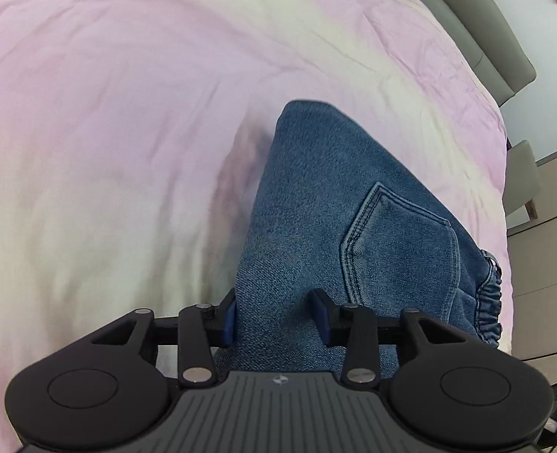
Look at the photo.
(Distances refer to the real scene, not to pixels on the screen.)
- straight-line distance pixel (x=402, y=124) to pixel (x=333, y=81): 15.7 centimetres
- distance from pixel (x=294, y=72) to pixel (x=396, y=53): 43.9 centimetres
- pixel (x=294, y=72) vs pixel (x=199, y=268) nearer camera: Pixel (x=199, y=268)
